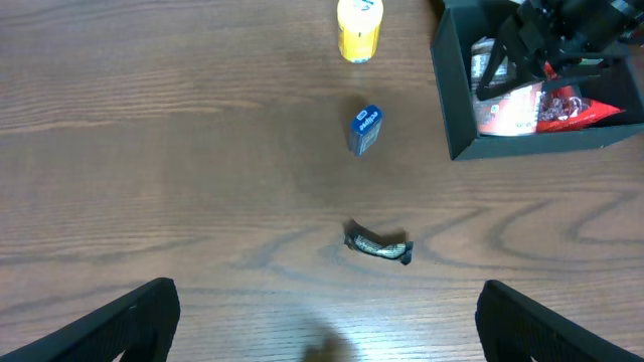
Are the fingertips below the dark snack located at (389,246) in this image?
yes
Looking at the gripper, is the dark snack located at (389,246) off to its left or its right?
right
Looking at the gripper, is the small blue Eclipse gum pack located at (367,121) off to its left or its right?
right
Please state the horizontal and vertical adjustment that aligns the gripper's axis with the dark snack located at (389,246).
right by 7.7 centimetres and down by 16.5 centimetres
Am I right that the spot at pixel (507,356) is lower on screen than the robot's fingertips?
yes
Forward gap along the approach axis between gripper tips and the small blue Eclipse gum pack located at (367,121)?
around 29.5 centimetres
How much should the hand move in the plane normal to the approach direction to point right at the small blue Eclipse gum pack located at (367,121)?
right by 5.0 centimetres and down by 3.1 centimetres
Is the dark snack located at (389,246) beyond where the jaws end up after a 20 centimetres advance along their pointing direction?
yes
